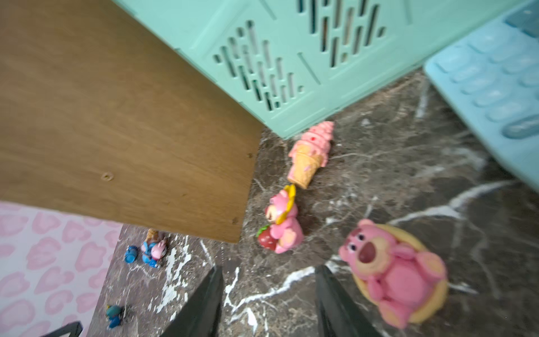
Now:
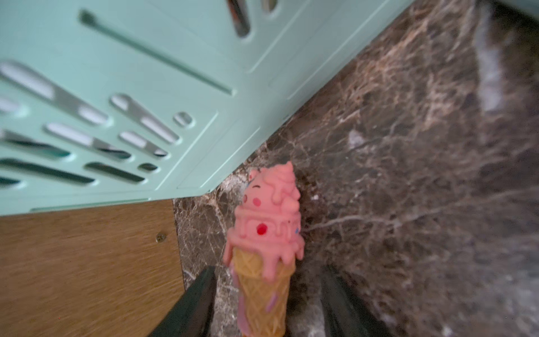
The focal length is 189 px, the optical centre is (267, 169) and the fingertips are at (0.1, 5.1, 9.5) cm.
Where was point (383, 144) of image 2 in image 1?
[376, 125]
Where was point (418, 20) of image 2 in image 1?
[406, 80]
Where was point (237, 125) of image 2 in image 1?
[316, 101]
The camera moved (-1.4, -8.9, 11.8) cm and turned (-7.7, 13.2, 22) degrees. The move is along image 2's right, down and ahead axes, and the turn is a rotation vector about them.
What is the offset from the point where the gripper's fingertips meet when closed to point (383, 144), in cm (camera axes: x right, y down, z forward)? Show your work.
In image 1: (376, 125)
Lens distortion: small
Without the rotation = (376, 125) rotated by (7.7, -13.2, -22) degrees = (302, 74)
Parallax in x = 302 - 383 = -81 px
Pixels from centre = 302 - 267 = 35 px
Depth = (focal length × move right - pixels from centre × move ahead) / parallax = (189 × (-1.4) - 35 × 11.8) / (-81) = (-264.6 - 413) / (-81) = -677.6 / (-81) = 8.4 cm
Right of the camera = (x - centre x) × depth / focal length = (383 - 267) × 8.4 / 189 = 5.2 cm
Down from the camera = (y - centre y) × depth / focal length = (144 - 169) × 8.4 / 189 = -1.1 cm
From the fingertips = (right, down, depth) - fingertips = (5.2, -1.1, 8.4) - (0.1, 5.1, 9.5) = (5.1, -6.2, -1.1) cm
Would the fingertips close on that exact spot? no
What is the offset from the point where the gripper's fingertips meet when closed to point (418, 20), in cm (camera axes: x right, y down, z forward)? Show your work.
In image 1: (406, 80)
Lens distortion: small
Without the rotation = (406, 80) rotated by (7.7, -13.2, -22) degrees = (313, 22)
Parallax in x = 313 - 418 = -105 px
Pixels from centre = 313 - 267 = 46 px
Depth = (focal length × move right - pixels from centre × move ahead) / parallax = (189 × (-1.4) - 46 × 11.8) / (-105) = (-264.6 - 542.8) / (-105) = -807.4 / (-105) = 7.7 cm
Right of the camera ≈ 6.2 cm
Down from the camera ≈ -5.7 cm
From the fingertips = (right, down, depth) - fingertips = (6.2, -5.7, 7.7) - (0.1, 5.1, 9.5) = (6.1, -10.8, -1.8) cm
Would the fingertips close on that exact spot? no
